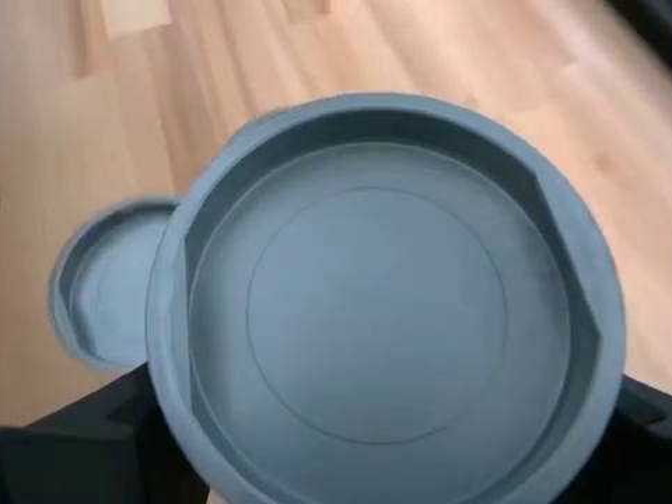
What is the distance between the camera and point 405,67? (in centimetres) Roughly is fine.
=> 28 cm
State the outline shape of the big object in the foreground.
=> It is round, with a raised rim.
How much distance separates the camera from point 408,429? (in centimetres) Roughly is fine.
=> 7 cm
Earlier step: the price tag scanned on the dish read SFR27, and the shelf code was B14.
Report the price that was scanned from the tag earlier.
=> SFR27
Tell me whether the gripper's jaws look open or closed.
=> The gripper looks open, with its black jaws spread apart on either side.
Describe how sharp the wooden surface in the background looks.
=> The wooden surface looks soft and somewhat blurry.
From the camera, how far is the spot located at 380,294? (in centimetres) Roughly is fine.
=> 7 cm
